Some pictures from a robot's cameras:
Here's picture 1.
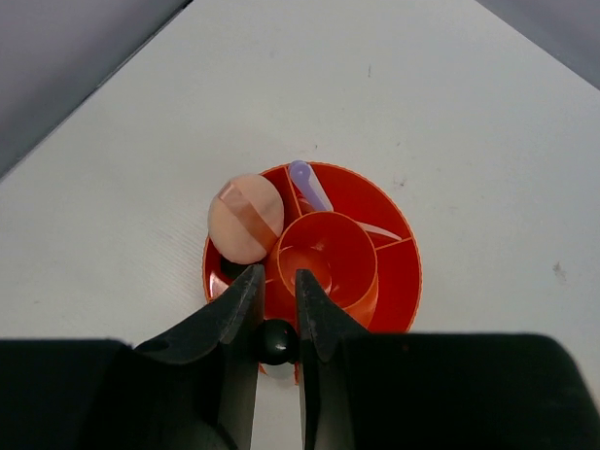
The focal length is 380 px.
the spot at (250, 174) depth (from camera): 24cm
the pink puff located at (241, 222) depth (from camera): 23cm
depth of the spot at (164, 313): 31cm
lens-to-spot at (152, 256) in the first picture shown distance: 32cm
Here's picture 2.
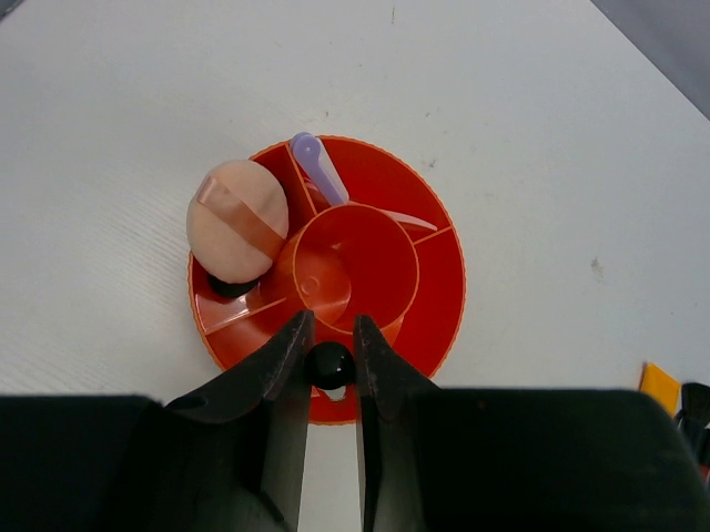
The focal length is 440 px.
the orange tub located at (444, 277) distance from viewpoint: 25cm
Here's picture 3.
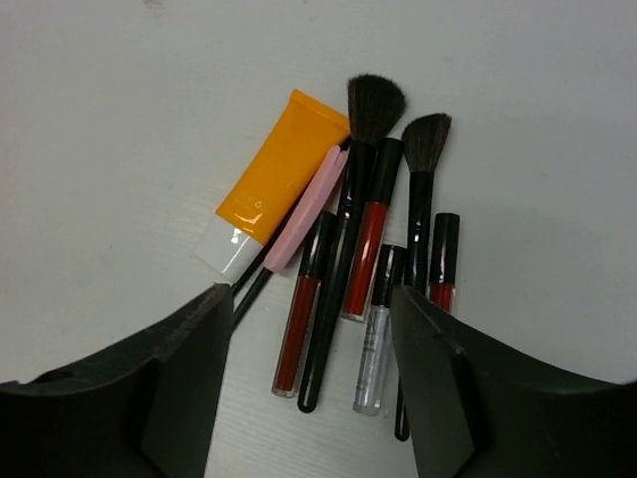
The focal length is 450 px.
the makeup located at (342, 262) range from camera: 25cm
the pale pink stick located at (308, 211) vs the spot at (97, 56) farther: the spot at (97, 56)
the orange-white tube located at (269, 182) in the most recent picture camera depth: 25cm
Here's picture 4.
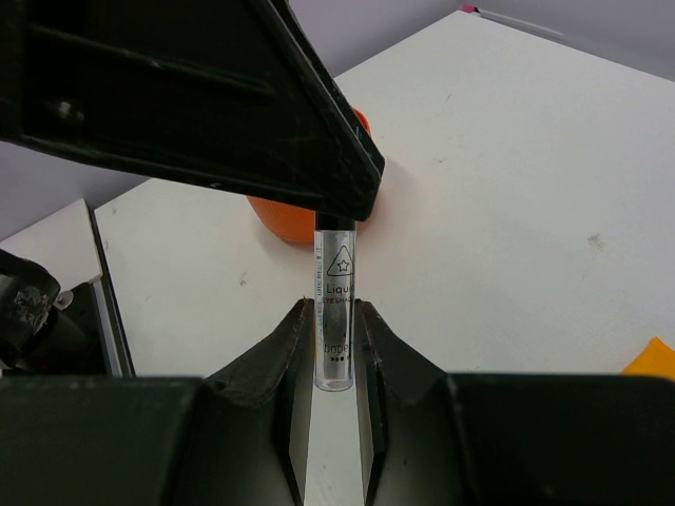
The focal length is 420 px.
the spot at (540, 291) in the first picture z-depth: 39cm
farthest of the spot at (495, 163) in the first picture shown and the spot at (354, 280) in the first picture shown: the spot at (495, 163) in the first picture shown
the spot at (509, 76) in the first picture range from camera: 46cm
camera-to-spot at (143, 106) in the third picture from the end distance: 29cm
